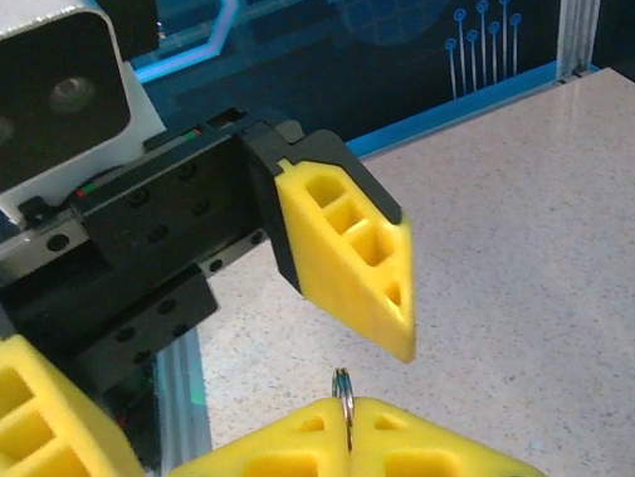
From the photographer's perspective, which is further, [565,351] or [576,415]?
[565,351]

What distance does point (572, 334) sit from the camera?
47.1 centimetres

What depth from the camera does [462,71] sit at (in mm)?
778

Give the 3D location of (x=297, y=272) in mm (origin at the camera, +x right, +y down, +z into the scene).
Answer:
(-7, 12, 179)

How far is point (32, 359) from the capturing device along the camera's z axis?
11.7 centimetres

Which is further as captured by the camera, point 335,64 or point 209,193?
point 335,64

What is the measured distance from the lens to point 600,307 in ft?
1.58

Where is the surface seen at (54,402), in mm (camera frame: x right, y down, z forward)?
(-59, 37, 112)

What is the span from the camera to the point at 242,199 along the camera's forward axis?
17.2cm

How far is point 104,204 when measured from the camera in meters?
0.14

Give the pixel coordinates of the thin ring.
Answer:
[342, 387]

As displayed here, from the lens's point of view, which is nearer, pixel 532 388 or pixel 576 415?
pixel 576 415

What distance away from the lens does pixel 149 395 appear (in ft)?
1.77

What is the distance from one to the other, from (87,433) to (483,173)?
2.065ft

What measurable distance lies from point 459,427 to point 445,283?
16.6 centimetres

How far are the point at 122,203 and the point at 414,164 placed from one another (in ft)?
1.98

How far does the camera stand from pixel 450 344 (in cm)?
49.9
